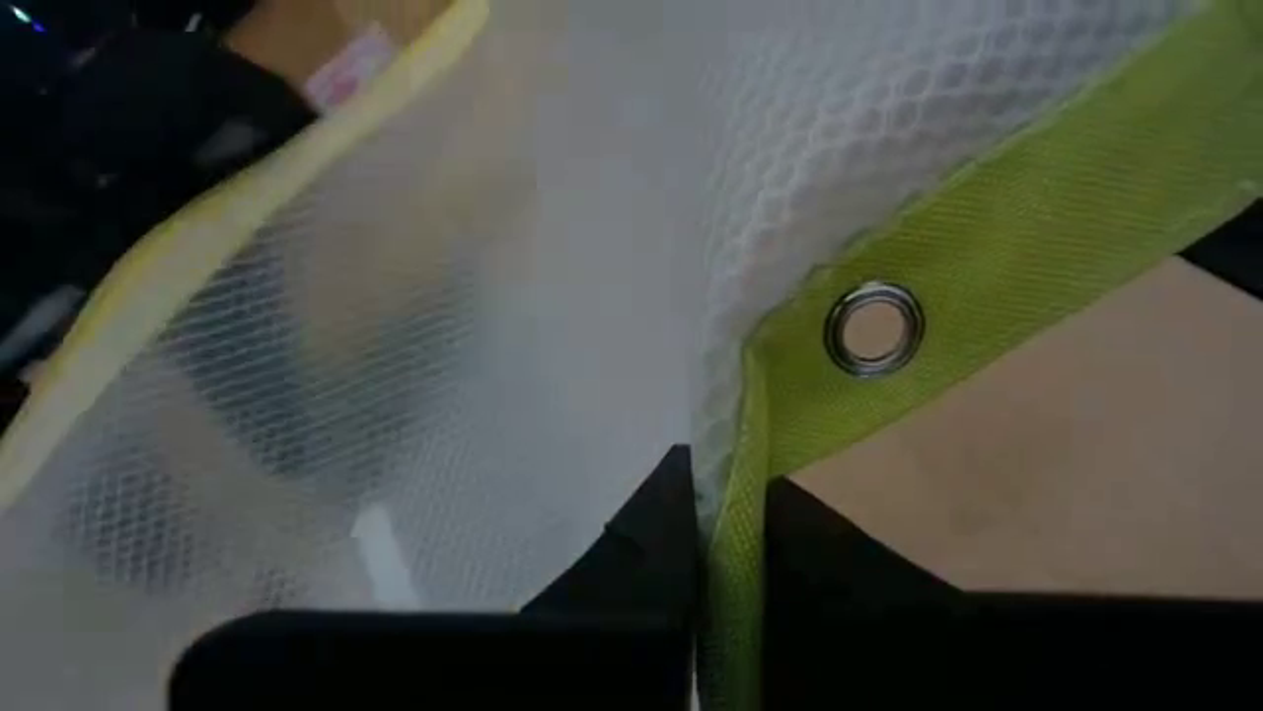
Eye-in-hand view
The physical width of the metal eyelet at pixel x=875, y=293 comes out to 15 mm.
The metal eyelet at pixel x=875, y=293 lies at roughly 94 mm from the camera.
